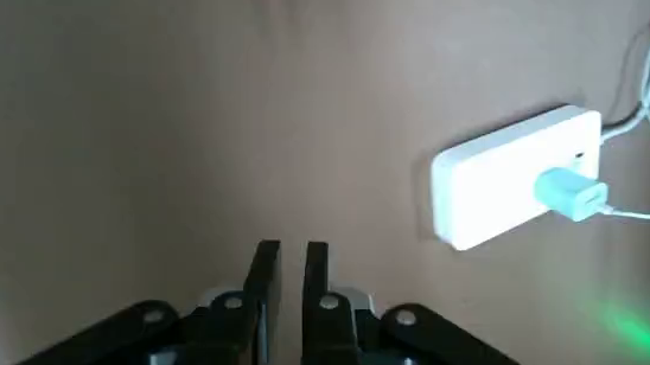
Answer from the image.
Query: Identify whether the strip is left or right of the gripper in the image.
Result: It's right for the strip.
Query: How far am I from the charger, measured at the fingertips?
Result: That's about 325 millimetres.
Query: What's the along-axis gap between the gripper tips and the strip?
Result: 233 millimetres in the pointing direction.
